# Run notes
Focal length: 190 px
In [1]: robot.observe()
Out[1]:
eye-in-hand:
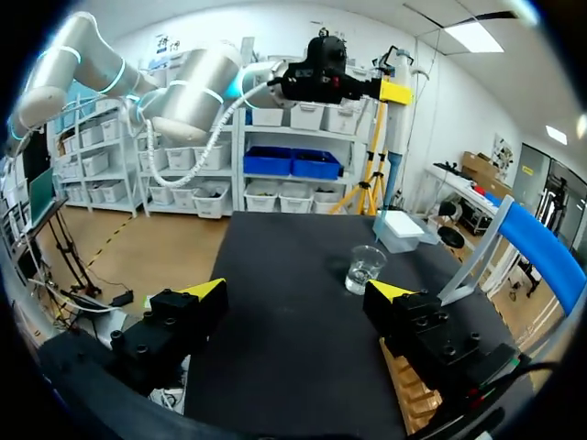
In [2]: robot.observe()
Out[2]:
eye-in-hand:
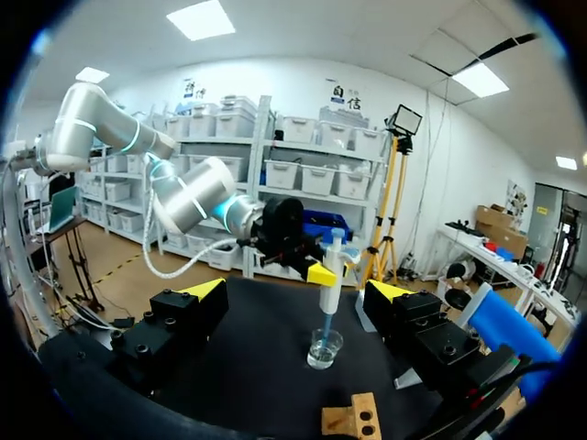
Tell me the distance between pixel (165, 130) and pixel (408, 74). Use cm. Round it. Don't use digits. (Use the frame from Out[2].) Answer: Two hundred ninety-eight centimetres
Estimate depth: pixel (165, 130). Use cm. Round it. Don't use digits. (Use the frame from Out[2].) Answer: One hundred sixty-six centimetres
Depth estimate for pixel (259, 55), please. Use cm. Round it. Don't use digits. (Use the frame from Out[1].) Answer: One hundred fifty-five centimetres
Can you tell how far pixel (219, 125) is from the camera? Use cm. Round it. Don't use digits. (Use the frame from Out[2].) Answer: One hundred sixty-one centimetres
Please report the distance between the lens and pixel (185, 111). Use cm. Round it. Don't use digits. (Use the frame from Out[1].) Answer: Twenty-one centimetres
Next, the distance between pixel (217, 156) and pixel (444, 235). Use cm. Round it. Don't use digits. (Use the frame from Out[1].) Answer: Two hundred seventeen centimetres
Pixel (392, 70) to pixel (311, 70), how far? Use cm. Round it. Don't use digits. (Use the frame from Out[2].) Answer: One hundred two centimetres
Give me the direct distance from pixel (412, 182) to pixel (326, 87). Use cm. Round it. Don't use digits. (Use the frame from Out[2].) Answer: One hundred fifty-eight centimetres
